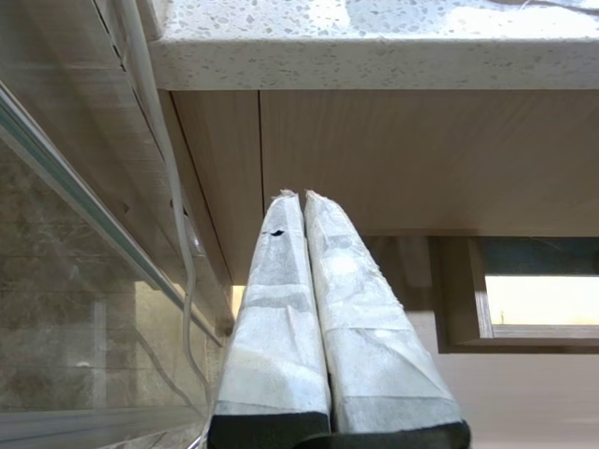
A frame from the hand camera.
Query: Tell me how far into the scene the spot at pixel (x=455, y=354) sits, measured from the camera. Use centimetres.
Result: 69.1 centimetres
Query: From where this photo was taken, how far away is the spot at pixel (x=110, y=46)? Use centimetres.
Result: 18.1 centimetres
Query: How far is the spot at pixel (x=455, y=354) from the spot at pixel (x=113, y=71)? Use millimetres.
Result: 634 millimetres
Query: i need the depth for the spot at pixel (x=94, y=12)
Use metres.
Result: 0.165 metres
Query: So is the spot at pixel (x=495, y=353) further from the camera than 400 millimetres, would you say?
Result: Yes
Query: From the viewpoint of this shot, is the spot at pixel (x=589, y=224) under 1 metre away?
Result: Yes
